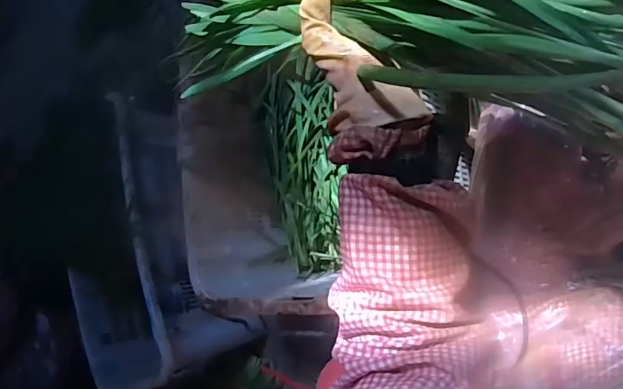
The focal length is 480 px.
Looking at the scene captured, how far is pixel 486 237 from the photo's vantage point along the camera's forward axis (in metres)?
0.450

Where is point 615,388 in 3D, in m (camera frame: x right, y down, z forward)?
(0.208, 0.146, 0.271)

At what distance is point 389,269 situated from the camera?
0.338 m

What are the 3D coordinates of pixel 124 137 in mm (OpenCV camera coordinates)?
(-435, -121, 1014)

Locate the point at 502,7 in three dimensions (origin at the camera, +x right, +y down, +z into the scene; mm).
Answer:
(109, -114, 254)

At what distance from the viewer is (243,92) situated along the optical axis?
2.944 ft

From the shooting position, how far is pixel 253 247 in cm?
89.0

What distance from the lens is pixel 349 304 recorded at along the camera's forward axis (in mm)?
353

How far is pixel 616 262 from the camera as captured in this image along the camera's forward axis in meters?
0.368

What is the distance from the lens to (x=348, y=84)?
1.130 ft

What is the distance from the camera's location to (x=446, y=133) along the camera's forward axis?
0.369m

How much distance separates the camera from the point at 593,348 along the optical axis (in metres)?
0.311
